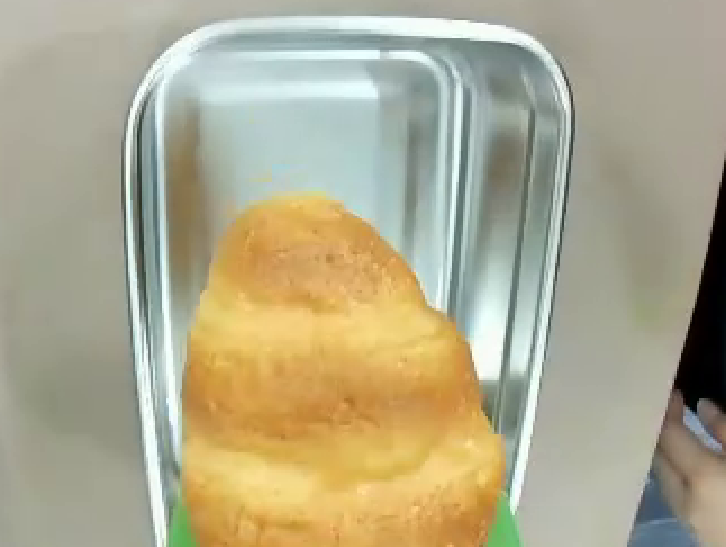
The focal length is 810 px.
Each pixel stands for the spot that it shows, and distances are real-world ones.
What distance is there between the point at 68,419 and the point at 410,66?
0.167 metres

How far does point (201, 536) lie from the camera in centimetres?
11.2

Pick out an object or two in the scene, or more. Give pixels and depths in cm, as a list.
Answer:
- bread (333, 496): 10.6 cm
- small steel pan (302, 113): 26.1 cm

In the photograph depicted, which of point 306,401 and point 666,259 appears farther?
point 666,259

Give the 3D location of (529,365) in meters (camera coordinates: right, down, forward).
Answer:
(0.055, 0.030, 0.263)

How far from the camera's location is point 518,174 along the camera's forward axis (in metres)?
0.261

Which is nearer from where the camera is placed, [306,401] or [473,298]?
[306,401]

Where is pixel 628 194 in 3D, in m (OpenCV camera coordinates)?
(0.107, -0.032, 0.316)

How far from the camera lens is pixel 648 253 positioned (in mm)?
330

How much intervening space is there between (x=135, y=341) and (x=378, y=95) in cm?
11.6

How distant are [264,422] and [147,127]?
10.8 cm

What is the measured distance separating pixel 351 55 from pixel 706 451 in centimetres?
36.1

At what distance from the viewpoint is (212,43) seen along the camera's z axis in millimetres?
192

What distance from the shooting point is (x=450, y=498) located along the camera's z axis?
0.111 m

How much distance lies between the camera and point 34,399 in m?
0.261

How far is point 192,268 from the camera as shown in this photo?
0.264 meters

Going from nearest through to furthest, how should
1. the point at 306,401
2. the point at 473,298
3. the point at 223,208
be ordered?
1. the point at 306,401
2. the point at 223,208
3. the point at 473,298

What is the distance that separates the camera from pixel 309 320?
0.110 metres
